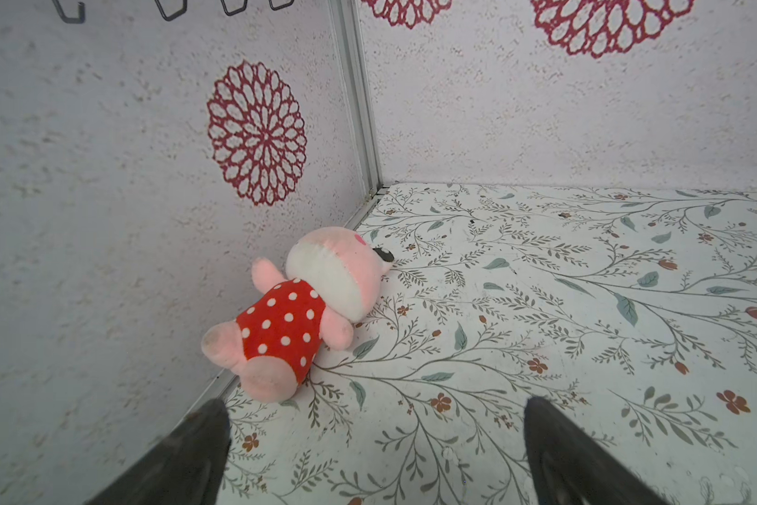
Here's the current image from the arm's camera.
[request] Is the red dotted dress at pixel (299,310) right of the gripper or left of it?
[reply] left
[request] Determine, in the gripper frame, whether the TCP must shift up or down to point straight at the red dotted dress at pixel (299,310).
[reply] down
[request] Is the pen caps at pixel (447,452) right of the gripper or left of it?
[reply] right
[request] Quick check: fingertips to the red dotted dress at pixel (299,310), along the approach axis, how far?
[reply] 0.167 meters
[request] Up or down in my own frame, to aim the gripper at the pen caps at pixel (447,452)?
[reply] down
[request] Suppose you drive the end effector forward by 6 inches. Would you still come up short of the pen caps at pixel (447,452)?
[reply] no
